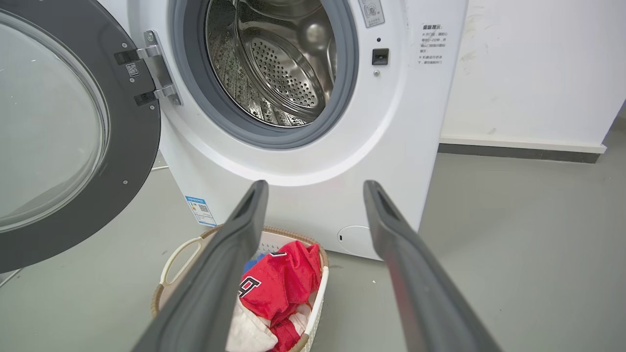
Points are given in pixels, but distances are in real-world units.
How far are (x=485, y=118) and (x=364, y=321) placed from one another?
81.9cm

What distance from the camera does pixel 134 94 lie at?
1.423ft

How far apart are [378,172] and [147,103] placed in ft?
1.49

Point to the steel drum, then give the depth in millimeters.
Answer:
[274, 63], 770 millimeters

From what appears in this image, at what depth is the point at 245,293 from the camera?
0.46 metres

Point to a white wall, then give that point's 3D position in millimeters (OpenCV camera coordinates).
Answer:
[528,68], at (692, -335, 739)

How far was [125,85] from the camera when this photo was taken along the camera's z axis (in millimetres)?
420

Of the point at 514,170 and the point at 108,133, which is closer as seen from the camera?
the point at 108,133

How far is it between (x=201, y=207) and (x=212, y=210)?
34 mm

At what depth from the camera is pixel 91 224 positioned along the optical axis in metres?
0.45

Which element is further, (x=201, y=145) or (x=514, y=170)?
(x=514, y=170)

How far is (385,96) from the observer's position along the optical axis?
14.62 inches

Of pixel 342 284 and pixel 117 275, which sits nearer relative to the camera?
pixel 342 284

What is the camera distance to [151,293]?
0.60 meters

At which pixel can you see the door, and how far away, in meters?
(132, 146), 0.454 meters

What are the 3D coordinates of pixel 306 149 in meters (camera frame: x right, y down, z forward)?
(-0.009, -0.048, 0.477)

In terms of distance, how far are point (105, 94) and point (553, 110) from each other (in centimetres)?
123.0

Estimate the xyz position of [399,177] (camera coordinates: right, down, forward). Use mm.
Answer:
(157, 7, 427)

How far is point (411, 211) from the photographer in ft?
1.53

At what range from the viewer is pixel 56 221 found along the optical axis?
40.5cm
